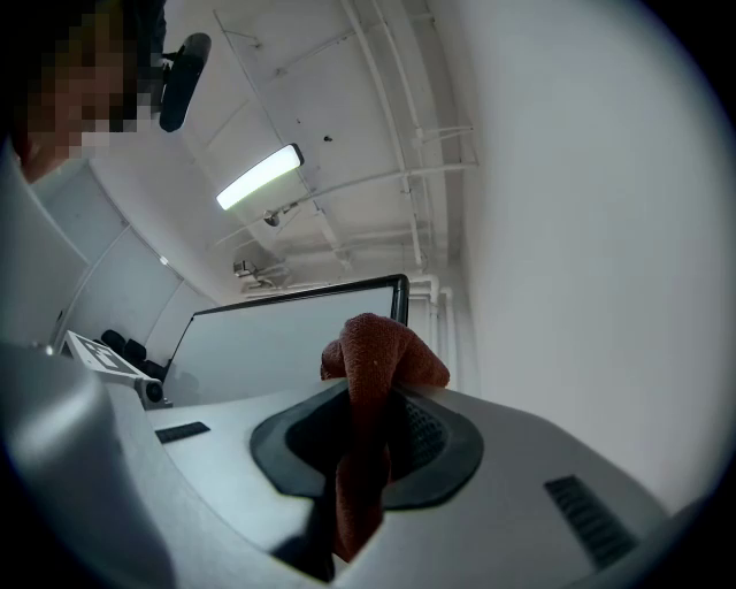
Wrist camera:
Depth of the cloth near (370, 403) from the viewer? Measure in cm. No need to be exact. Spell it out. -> Eight centimetres
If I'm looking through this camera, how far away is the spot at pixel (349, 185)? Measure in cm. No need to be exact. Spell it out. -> One hundred twenty-eight centimetres
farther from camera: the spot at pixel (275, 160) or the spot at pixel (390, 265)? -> The spot at pixel (390, 265)
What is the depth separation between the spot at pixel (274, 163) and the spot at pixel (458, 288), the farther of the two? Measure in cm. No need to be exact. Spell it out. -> Ninety-six centimetres
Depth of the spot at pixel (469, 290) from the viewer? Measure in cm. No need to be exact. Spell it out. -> One hundred eighty-one centimetres
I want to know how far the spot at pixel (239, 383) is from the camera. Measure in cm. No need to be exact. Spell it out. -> Twenty-seven centimetres
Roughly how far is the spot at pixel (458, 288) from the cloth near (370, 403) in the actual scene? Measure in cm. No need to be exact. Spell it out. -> Two hundred twenty-seven centimetres
